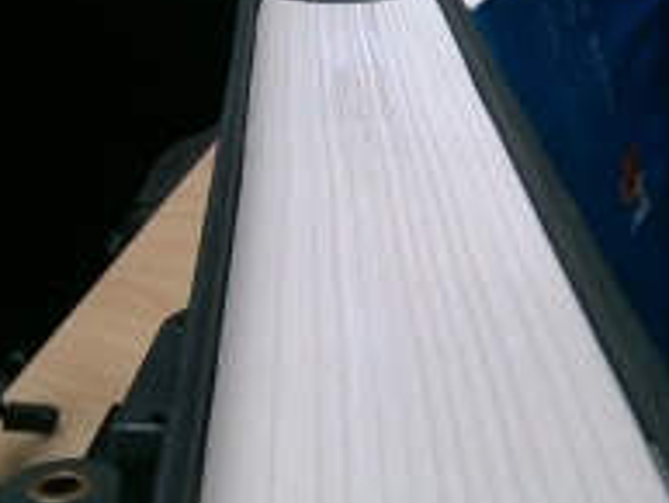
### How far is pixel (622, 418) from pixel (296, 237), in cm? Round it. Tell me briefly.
As the crow flies, pixel (622, 418) to pixel (296, 237) is 5 centimeters.

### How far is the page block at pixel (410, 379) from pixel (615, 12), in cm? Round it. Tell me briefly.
As the crow flies, the page block at pixel (410, 379) to pixel (615, 12) is 22 centimeters.

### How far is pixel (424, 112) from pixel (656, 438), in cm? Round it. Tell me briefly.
As the crow flies, pixel (424, 112) to pixel (656, 438) is 9 centimeters.

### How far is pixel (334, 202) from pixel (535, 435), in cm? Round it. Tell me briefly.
As the crow flies, pixel (334, 202) to pixel (535, 435) is 5 centimeters.

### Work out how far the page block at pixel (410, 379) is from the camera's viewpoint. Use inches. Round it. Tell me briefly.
The page block at pixel (410, 379) lies at roughly 3 inches from the camera.

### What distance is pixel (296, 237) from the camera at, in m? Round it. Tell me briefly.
Pixel (296, 237) appears at a camera distance of 0.10 meters.

